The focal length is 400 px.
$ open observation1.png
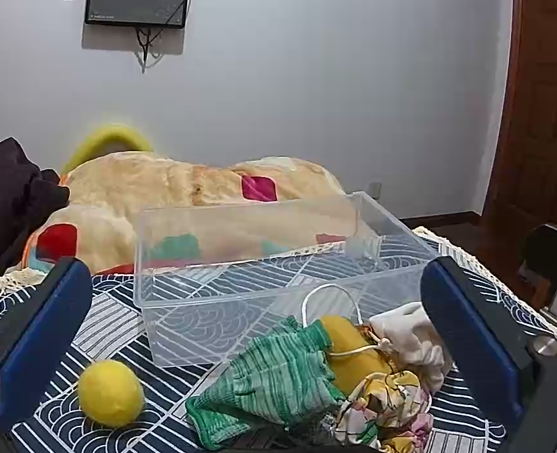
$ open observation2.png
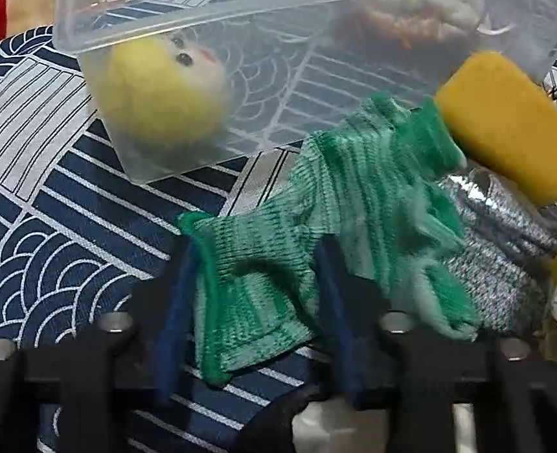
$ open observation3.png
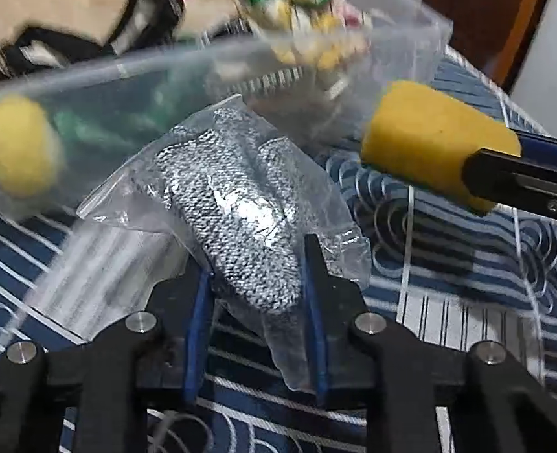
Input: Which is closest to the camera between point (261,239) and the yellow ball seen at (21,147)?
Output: point (261,239)
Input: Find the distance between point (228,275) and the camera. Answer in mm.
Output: 103
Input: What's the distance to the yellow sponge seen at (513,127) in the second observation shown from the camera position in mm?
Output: 131
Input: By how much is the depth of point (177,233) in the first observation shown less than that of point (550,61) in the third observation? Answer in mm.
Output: 597
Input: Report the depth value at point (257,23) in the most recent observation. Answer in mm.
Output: 188
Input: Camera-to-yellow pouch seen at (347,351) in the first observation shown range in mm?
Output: 256
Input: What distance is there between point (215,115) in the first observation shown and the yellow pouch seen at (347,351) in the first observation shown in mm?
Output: 1495
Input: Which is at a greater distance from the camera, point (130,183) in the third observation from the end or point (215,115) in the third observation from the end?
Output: point (215,115) in the third observation from the end
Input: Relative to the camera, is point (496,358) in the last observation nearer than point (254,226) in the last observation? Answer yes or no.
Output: Yes
